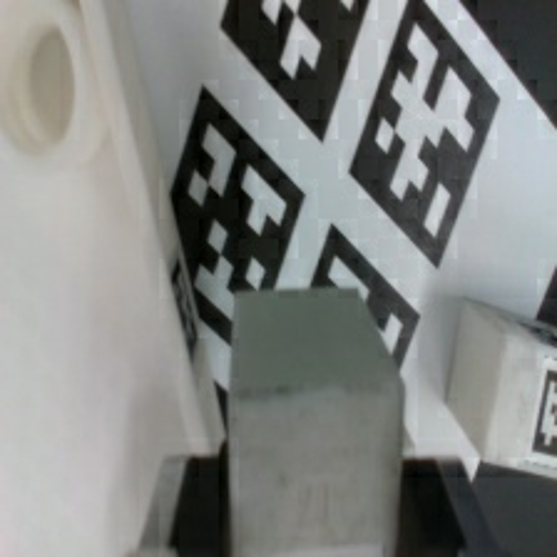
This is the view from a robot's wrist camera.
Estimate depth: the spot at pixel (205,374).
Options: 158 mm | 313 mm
158 mm

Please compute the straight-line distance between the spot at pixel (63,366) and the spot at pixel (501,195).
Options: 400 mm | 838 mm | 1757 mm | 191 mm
191 mm

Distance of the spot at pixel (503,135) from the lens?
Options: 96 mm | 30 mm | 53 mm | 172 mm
172 mm

